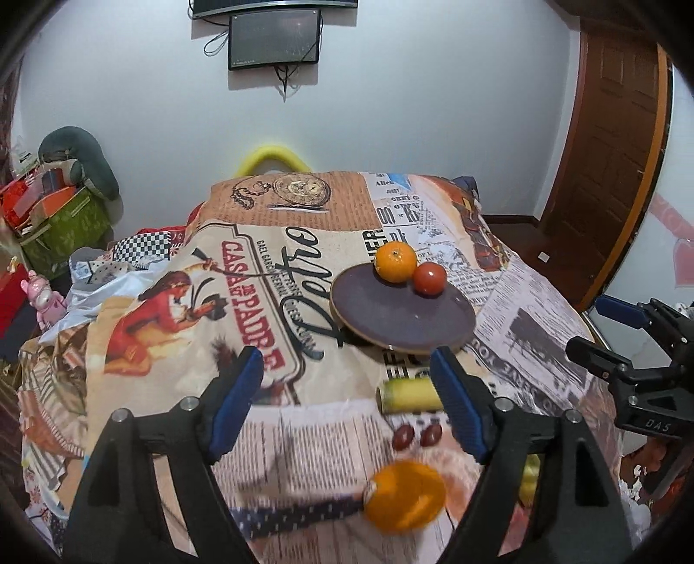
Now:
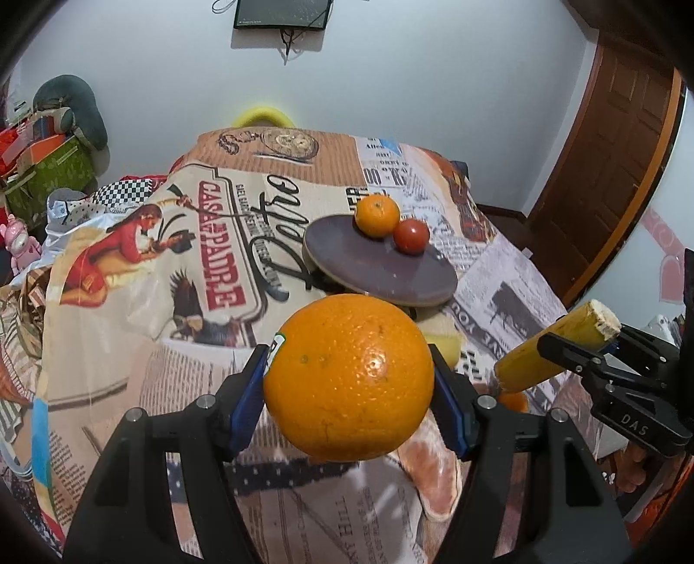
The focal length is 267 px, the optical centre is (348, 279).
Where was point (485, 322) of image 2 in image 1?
[504, 352]
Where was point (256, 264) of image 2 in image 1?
[289, 326]
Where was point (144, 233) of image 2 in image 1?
[177, 302]
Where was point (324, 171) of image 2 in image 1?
[339, 216]
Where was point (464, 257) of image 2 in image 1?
[481, 289]
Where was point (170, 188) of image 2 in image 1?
[194, 252]
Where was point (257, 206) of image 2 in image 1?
[281, 263]
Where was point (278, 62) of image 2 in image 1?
[277, 99]
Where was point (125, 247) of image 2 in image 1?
[161, 318]
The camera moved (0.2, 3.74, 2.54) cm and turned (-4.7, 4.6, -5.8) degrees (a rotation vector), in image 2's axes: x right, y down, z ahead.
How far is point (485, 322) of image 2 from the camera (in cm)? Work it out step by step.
Same point in image 1: (504, 352)
Lens distortion: too large to triangulate
Estimated depth ≈ 30.2 cm
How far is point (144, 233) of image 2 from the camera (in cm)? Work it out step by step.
Same point in image 1: (177, 302)
Lens distortion: too large to triangulate
Estimated depth ≈ 24.8 cm
